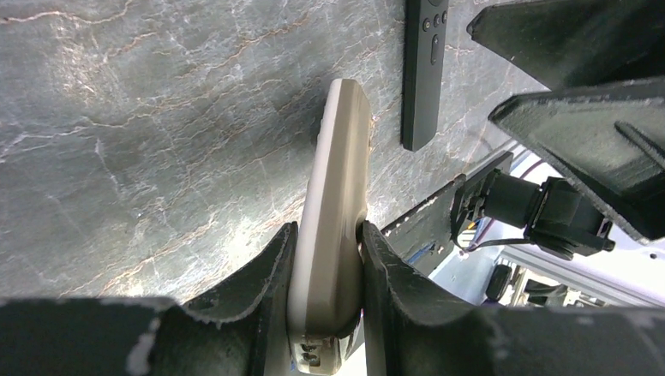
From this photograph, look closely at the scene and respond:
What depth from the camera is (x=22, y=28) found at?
0.314ft

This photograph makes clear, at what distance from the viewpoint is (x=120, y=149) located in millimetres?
125

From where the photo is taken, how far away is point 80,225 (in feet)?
0.406

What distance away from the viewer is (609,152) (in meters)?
0.124

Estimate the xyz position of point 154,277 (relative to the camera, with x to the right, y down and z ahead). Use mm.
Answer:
(-74, 38, 154)

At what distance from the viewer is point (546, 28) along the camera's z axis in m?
0.155

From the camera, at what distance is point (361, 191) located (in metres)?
0.144

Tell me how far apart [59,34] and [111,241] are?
7.0 centimetres

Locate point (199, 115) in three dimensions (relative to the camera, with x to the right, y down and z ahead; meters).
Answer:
(-0.052, -0.029, 0.144)

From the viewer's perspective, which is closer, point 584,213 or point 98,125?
point 98,125

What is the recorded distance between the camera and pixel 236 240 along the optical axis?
7.21 inches

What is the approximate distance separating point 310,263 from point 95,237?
8.0cm

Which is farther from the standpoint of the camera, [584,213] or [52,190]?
[584,213]

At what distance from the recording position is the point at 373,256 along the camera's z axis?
10.7 centimetres

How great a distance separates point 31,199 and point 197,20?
0.259 feet

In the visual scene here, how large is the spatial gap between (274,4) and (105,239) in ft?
0.371

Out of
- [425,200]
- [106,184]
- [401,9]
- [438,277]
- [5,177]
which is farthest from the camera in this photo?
[438,277]
